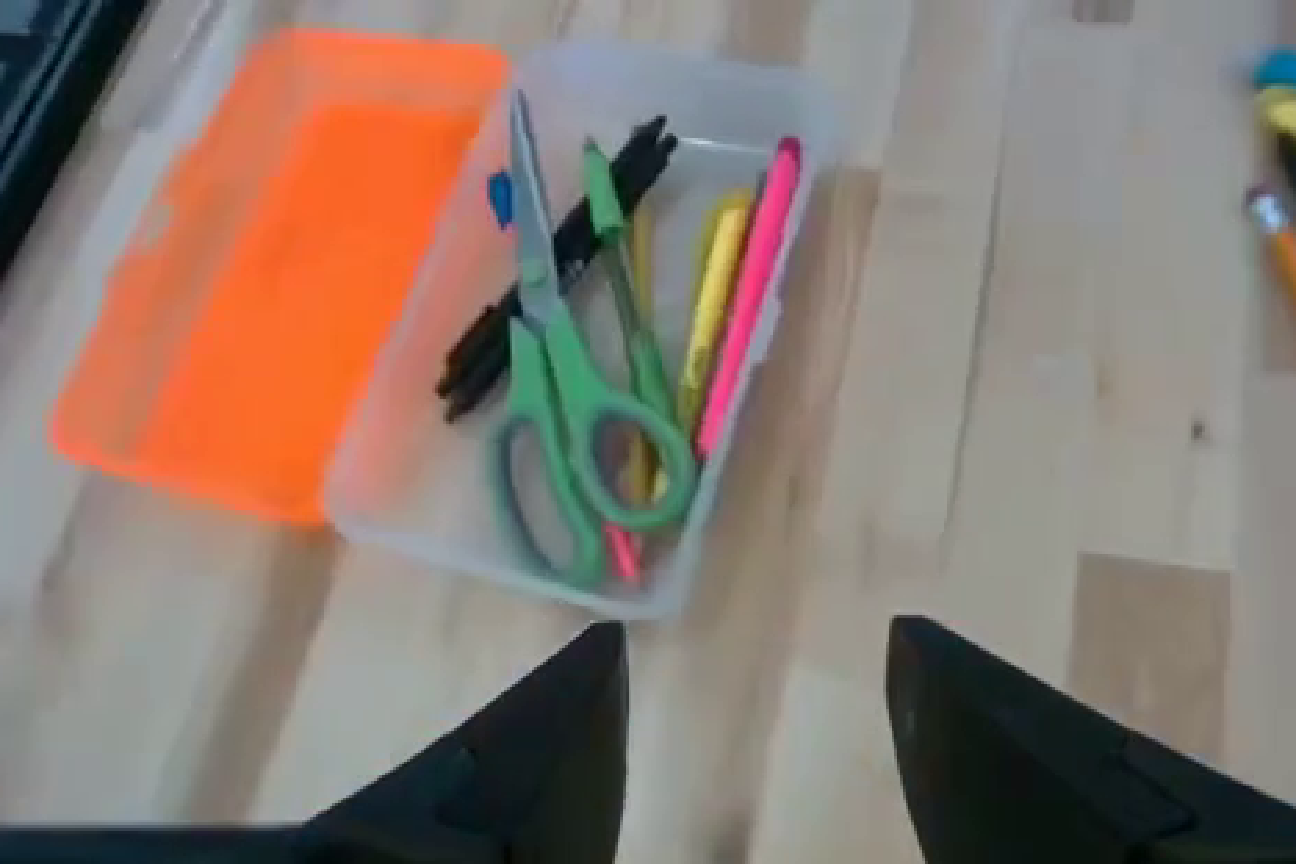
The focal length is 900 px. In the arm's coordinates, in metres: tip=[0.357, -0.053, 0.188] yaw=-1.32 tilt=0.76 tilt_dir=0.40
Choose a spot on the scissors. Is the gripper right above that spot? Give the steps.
Scissors: at (571, 411)
Spot straight below the gripper: (806, 801)
Error right in the image ≈ -0.073 m
Error up in the image ≈ 0.128 m
Image right, in the arm's axes = (cos(yaw), sin(yaw)) = (cos(-1.32), sin(-1.32)) = (0.248, -0.969)
Image up, in the arm's axes = (-sin(yaw), cos(yaw)) = (0.969, 0.248)
Move = error right × image right + error up × image up = -0.073 × (0.248, -0.969) + 0.128 × (0.969, 0.248) = (0.106, 0.102) m
Target = tip + move = (0.357, -0.053) + (0.106, 0.102) = (0.463, 0.049) m
Length of the move = √(0.106² + 0.102²) = 0.147 m
Lined up (within 0.02 m)? 0.147 ≥ 0.02, so no
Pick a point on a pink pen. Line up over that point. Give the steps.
Pink pen: at (785, 167)
Spot straight below the gripper: (806, 801)
Error right in the image ≈ 0.006 m, after correcting for the viewing angle (in raw pixels, the point is left of the landing spot)
Error up in the image ≈ 0.228 m
Image right, in the arm's axes = (cos(yaw), sin(yaw)) = (cos(-1.32), sin(-1.32)) = (0.248, -0.969)
Image up, in the arm's axes = (-sin(yaw), cos(yaw)) = (0.969, 0.248)
Move = error right × image right + error up × image up = 0.006 × (0.248, -0.969) + 0.228 × (0.969, 0.248) = (0.222, 0.051) m
Target = tip + move = (0.357, -0.053) + (0.222, 0.051) = (0.579, -0.002) m
Length of the move = √(0.222² + 0.051²) = 0.228 m
Lined up to begin with (within 0.02 m)? 0.228 ≥ 0.02, so no
